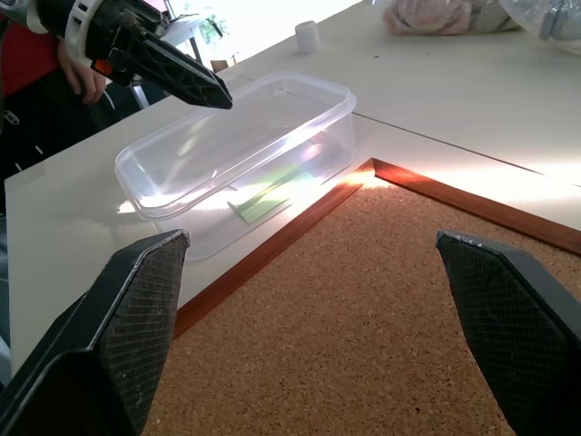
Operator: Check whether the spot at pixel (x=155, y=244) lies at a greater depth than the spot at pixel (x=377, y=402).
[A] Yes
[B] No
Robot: B
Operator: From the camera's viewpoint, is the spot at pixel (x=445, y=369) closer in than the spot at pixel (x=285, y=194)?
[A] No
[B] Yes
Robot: B
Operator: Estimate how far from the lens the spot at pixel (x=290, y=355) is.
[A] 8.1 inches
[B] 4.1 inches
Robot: A
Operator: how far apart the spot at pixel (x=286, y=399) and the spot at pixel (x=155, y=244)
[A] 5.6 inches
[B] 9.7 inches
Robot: A
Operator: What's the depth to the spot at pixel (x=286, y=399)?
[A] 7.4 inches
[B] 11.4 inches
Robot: A
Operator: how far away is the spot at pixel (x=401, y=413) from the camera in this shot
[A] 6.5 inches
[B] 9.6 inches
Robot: A
